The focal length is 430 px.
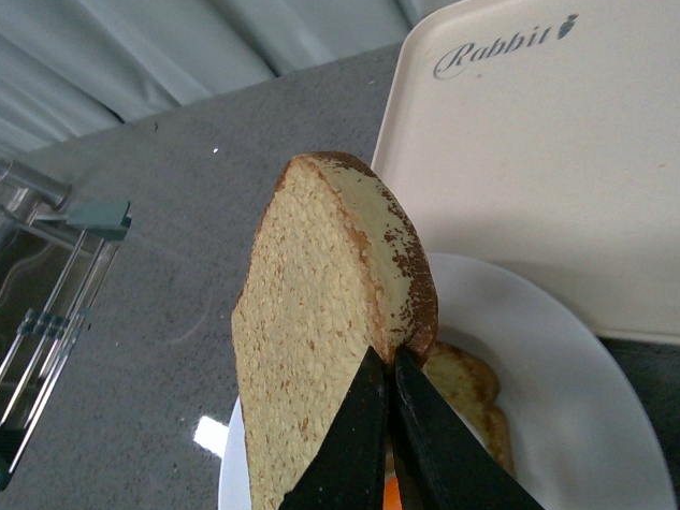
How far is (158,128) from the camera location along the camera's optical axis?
641 millimetres

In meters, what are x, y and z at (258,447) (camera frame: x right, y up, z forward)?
(-0.033, -0.078, 0.172)

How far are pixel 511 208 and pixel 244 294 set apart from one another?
0.160m

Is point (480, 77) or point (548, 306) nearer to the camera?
point (548, 306)

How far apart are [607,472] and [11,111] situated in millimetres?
1063

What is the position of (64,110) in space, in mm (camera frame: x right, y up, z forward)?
(-485, 256, 749)

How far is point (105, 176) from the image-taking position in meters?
0.689

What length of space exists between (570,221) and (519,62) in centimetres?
13.1

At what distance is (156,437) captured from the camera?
35.6 cm

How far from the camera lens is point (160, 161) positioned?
1.922 feet

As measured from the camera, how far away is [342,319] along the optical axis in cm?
10.9

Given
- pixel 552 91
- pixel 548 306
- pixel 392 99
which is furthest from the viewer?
pixel 392 99

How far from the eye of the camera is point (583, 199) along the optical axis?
22.7 centimetres

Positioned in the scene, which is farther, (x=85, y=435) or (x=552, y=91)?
(x=85, y=435)

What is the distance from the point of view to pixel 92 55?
0.560 metres

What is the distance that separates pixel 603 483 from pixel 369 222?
144 millimetres

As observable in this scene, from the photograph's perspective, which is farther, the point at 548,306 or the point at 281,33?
the point at 281,33

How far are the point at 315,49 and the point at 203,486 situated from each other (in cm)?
40.4

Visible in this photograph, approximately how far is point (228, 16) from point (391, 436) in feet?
1.564

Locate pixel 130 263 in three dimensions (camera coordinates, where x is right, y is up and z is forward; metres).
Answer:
(-0.255, -0.011, 0.517)

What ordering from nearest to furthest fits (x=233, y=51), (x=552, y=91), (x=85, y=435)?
(x=552, y=91) < (x=85, y=435) < (x=233, y=51)

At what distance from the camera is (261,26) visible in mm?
439

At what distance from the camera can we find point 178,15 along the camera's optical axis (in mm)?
447
